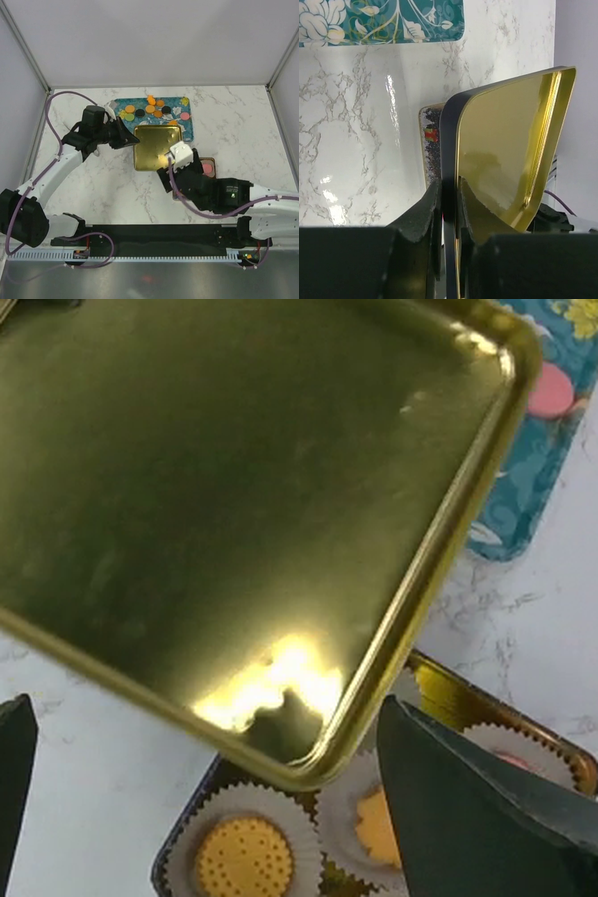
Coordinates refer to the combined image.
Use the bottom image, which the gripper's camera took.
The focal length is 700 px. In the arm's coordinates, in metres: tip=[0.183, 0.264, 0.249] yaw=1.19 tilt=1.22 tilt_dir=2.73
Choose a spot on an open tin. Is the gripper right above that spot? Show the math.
Open tin: pixel (188, 879)
Going straight down, the gripper lands at: (165, 817)
Error right in the image: about 0.010 m
Error up in the image: about -0.031 m
Image right, in the arm's axes = (cos(yaw), sin(yaw)) = (cos(1.19), sin(1.19)) = (0.372, 0.928)
Image up, in the arm's axes = (-sin(yaw), cos(yaw)) = (-0.928, 0.372)
Move = error right * image right + error up * image up = 0.010 * (0.372, 0.928) + (-0.031) * (-0.928, 0.372) = (0.032, -0.002) m
Target = tip + move = (0.183, 0.264) + (0.032, -0.002) = (0.215, 0.262) m
Distance to move = sqrt(0.032^2 + (-0.002)^2) = 0.032 m
Lined up (within 0.02 m)? 0.032 >= 0.02, so no
